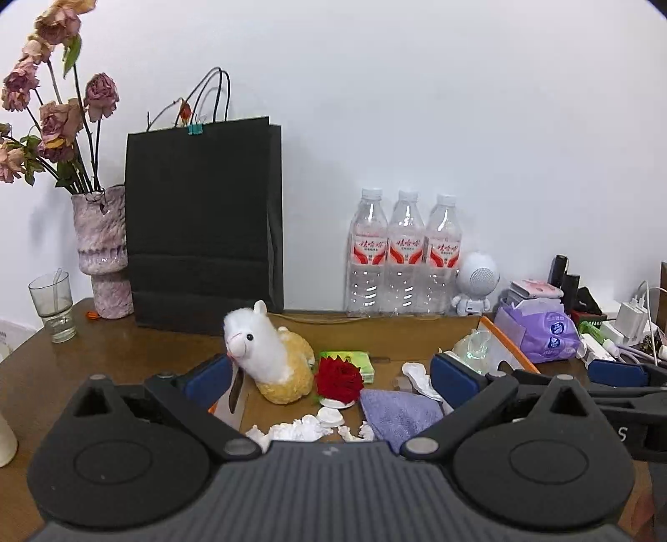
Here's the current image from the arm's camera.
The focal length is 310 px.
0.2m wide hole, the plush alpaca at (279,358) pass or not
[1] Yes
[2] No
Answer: 1
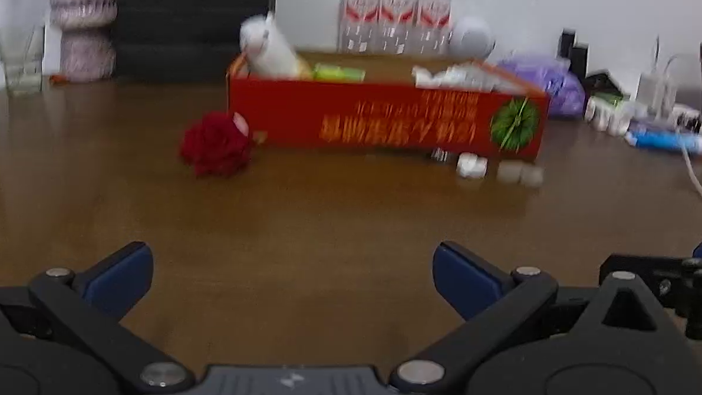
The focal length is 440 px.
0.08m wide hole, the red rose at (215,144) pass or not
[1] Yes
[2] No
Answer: 1
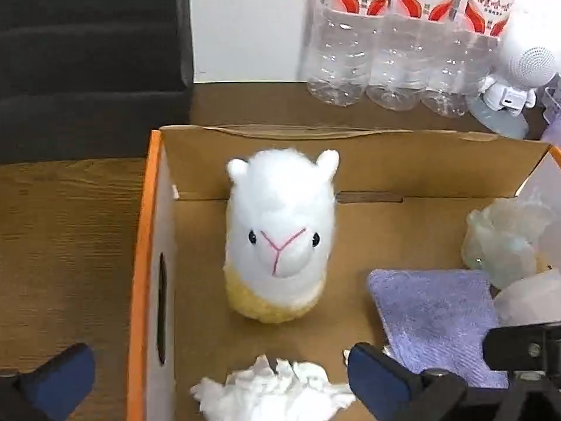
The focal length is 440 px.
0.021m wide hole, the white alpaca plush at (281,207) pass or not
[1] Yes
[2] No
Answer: 2
